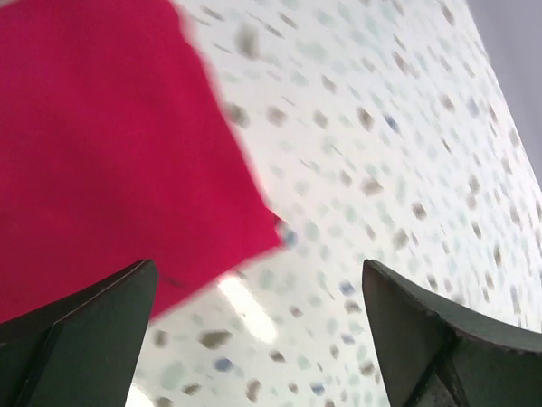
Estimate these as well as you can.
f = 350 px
From the lens, the surface at (84, 386) is about 9.2 cm away.
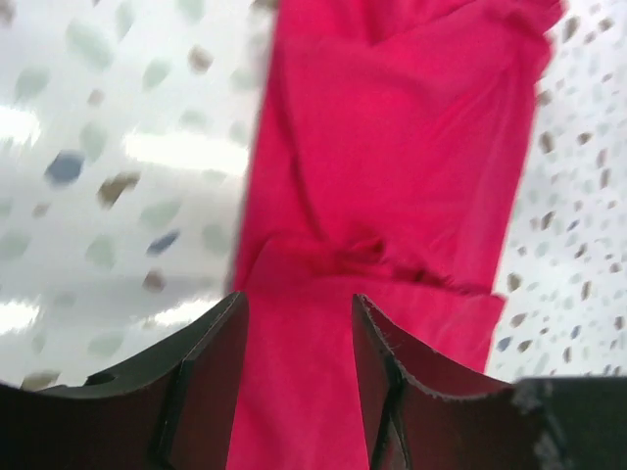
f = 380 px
From the lens, the surface at (164, 116) is about 18.6 cm away.
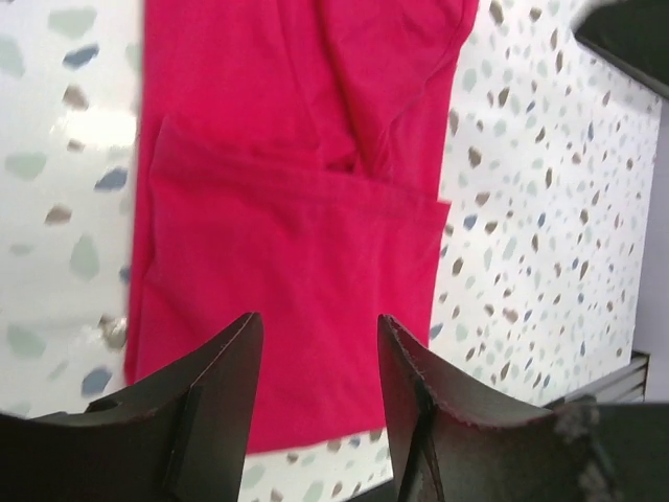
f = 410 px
From the lens, the surface at (451, 340) is about 37.1 cm away.
